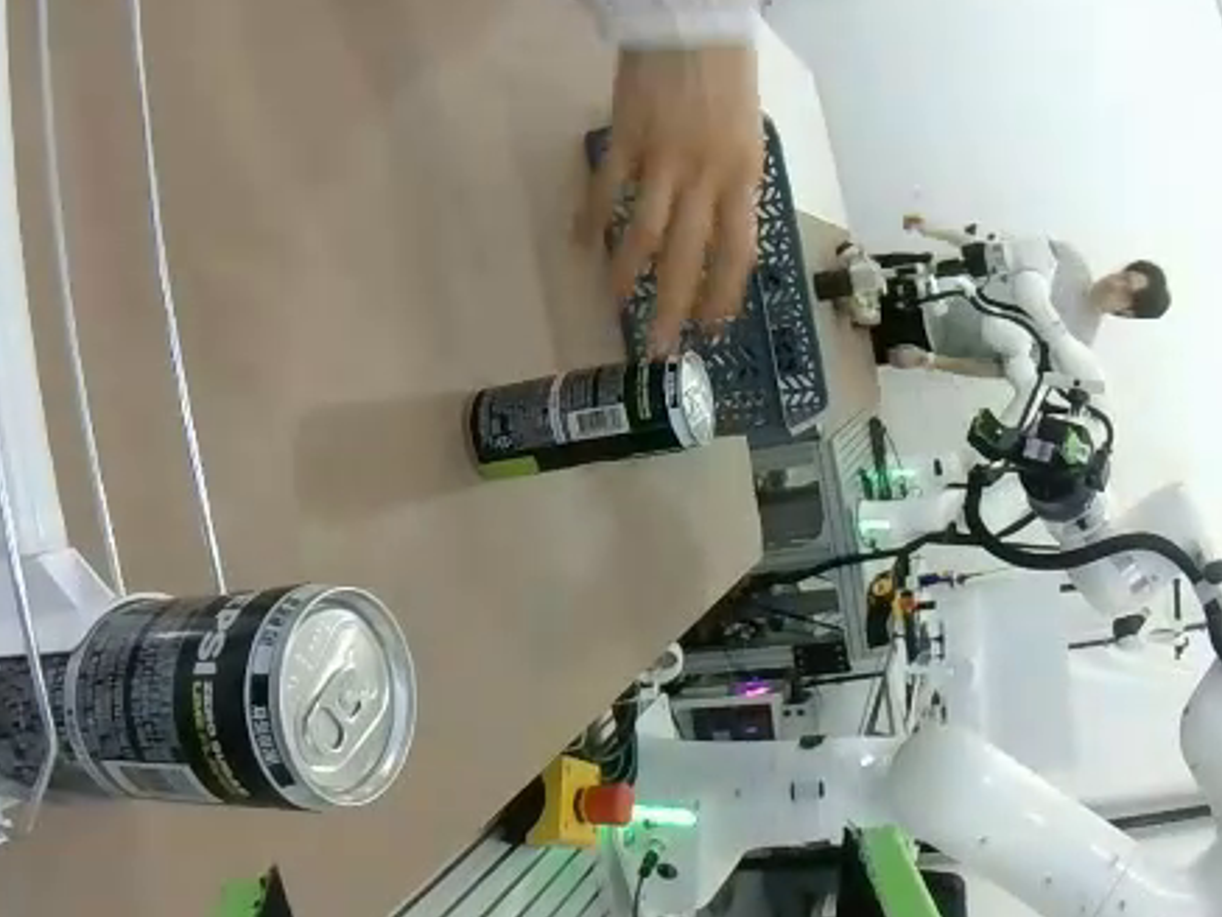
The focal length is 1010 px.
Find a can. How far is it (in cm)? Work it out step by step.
Location: (624, 409)
Opposite edges: (472, 435), (712, 395)
Size in pixels = √((712 − 472)² + (435 − 395)²) = 243 px
True size ≈ 14.4 cm
Depth = focal length × true size ÷ size in pixels = 1010 × 14.4 ÷ 243 = 59.9 cm
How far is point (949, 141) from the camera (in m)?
4.070
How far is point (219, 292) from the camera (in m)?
0.417
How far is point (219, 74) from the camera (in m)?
0.419
